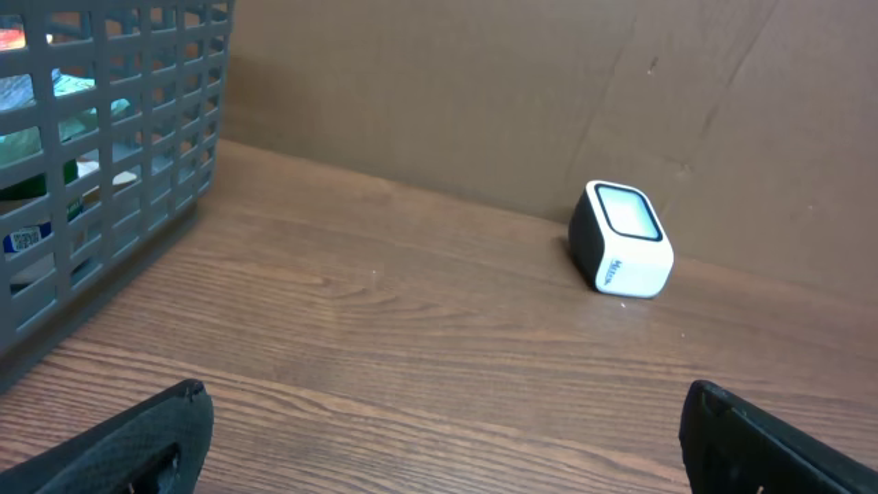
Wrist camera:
(1) How far are the gripper fingertips from the grey basket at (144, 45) (centimeters)?
Solution: 26.7 centimetres
(2) Which way is the white barcode, left or right of the gripper jaws?
Solution: left
(3) What is the forward (approach-axis) distance from the jaw tips to the white barcode (centimeters)?
Solution: 12.4 centimetres
